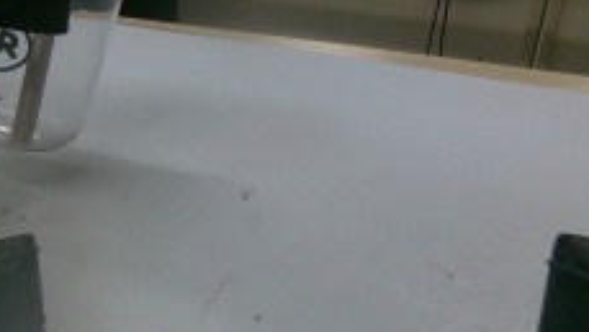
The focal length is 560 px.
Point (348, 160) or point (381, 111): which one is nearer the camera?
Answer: point (348, 160)
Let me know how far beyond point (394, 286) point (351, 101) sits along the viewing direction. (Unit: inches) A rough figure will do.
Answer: 7
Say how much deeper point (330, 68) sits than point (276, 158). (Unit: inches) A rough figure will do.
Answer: 5
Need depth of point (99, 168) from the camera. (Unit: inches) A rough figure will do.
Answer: 12
